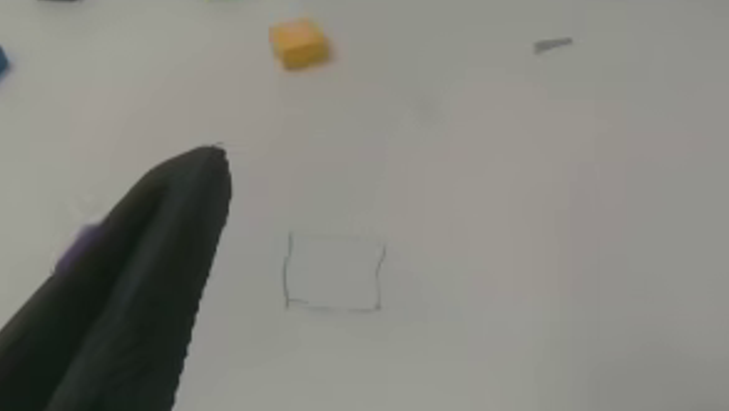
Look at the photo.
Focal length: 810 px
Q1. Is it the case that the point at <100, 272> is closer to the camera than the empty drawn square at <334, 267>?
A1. Yes

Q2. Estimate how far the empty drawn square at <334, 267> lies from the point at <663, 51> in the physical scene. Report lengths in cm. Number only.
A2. 27.6

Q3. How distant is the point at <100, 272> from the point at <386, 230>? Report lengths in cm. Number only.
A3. 33.2

